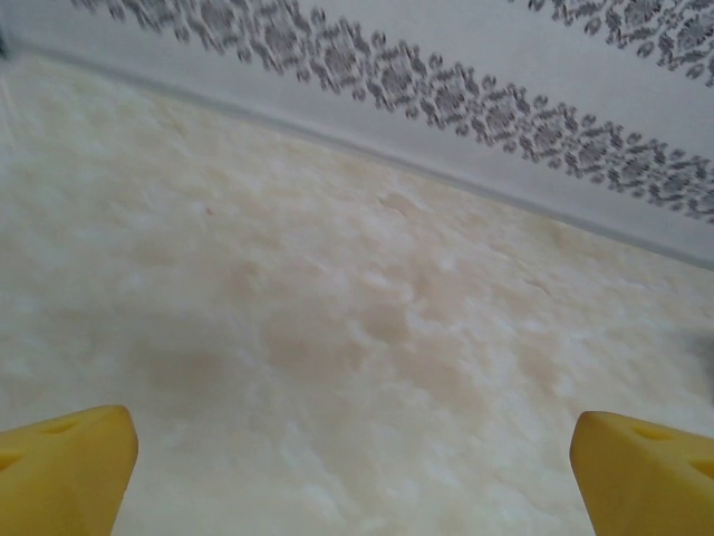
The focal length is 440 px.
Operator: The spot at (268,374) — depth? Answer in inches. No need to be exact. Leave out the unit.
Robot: 11
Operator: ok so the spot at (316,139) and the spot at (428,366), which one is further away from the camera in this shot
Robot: spot at (316,139)
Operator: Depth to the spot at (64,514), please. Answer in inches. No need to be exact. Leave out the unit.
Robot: 3
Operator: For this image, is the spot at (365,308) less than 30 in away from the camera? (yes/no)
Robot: yes
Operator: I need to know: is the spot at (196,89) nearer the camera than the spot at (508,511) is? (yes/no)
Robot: no
